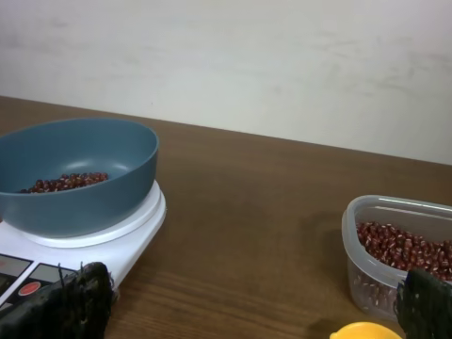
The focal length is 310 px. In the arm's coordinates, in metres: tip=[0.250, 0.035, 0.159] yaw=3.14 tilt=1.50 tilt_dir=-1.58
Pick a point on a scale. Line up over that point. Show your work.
Scale: at (11, 260)
Spot straight below the gripper: below the image
Offset right in the image ≈ -0.219 m
Offset up in the image ≈ 0.137 m
Image right, in the arm's axes = (cos(yaw), sin(yaw)) = (cos(3.14), sin(3.14)) = (-1.000, 0.002)
Image up, in the arm's axes = (-sin(yaw), cos(yaw)) = (-0.002, -1.000)
Move = offset right × image right + offset up × image up = -0.219 × (-1.000, 0.002) + 0.137 × (-0.002, -1.000) = (0.219, -0.137) m
Target = tip + move = (0.250, 0.035) + (0.219, -0.137) = (0.469, -0.102) m
Distance to move = √(0.219² + (-0.137)²) = 0.258 m
Lined up to begin with (within 0.02 m)? 0.258 ≥ 0.02, so no
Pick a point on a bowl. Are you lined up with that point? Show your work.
Bowl: at (109, 146)
Spot straight below the gripper: below the image
Offset right in the image ≈ -0.186 m
Offset up in the image ≈ 0.287 m
Image right, in the arm's axes = (cos(yaw), sin(yaw)) = (cos(3.14), sin(3.14)) = (-1.000, 0.002)
Image up, in the arm's axes = (-sin(yaw), cos(yaw)) = (-0.002, -1.000)
Move = offset right × image right + offset up × image up = -0.186 × (-1.000, 0.002) + 0.287 × (-0.002, -1.000) = (0.185, -0.287) m
Target = tip + move = (0.250, 0.035) + (0.185, -0.287) = (0.435, -0.252) m
Distance to move = √(0.185² + (-0.287)²) = 0.341 m
Lined up (within 0.02 m)? 0.341 ≥ 0.02, so no
